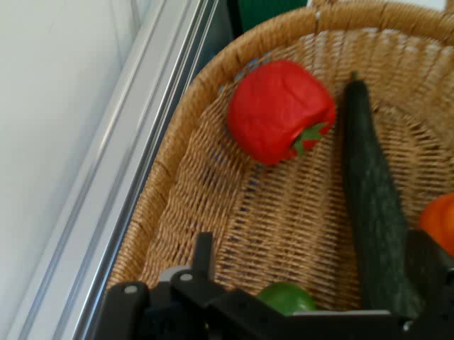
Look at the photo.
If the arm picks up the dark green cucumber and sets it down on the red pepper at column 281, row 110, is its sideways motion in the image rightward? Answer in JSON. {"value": "no"}
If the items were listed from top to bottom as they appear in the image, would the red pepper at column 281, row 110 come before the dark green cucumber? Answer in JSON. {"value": "yes"}
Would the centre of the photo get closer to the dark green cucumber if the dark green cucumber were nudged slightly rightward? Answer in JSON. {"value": "no"}
